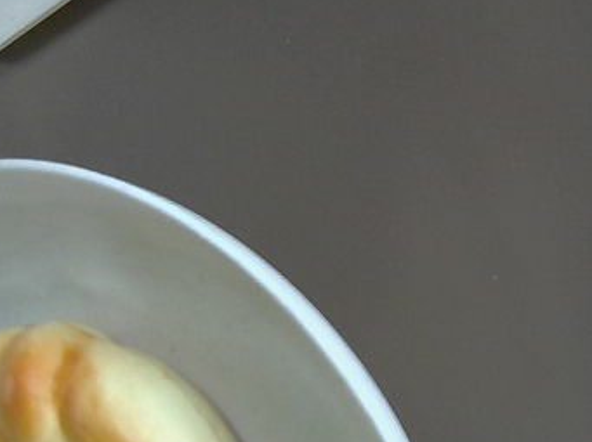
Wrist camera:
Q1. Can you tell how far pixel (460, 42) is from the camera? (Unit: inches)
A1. 13.8 in

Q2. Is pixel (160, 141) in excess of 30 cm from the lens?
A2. yes

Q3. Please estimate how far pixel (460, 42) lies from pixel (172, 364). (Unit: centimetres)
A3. 22.9 cm

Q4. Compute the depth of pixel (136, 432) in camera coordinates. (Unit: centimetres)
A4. 16.4 cm

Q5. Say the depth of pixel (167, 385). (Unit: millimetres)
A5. 170 mm

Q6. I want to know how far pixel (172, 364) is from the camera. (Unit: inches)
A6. 7.0 in

